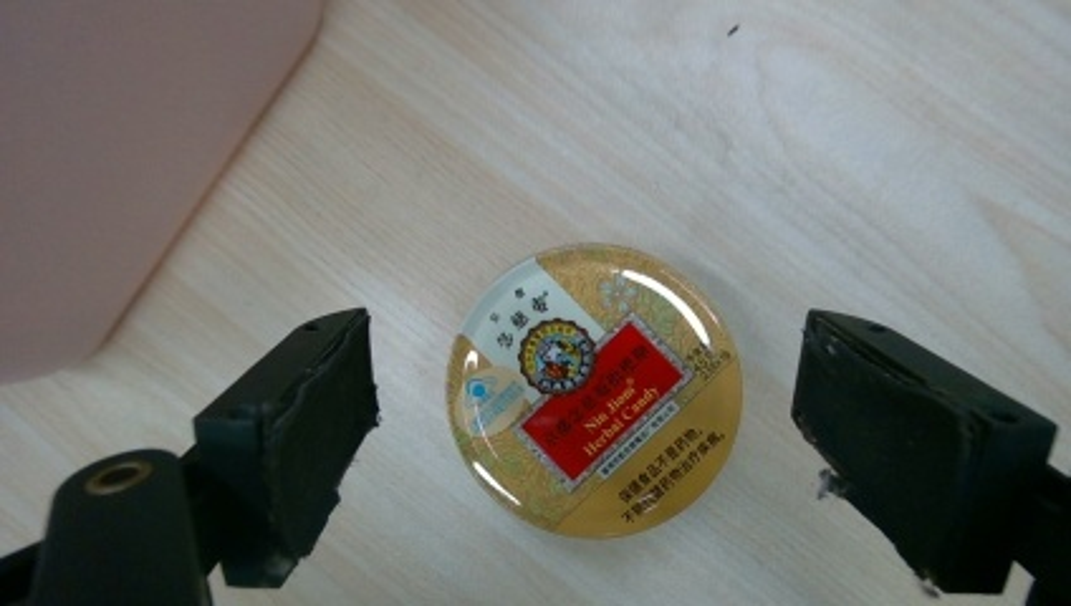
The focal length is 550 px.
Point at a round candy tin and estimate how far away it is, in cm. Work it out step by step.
Position in the image: (597, 395)
Opposite edges: (484, 300), (705, 484)
Span in the image = sqrt((705 - 484)**2 + (484 - 300)**2) = 288 px
Real span ~ 6.7 cm
Depth = focal length * real span / span in the image = 550 * 6.7 / 288 = 12.8 cm
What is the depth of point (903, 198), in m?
0.144
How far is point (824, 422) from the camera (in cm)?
8.6
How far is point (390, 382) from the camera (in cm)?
15.7
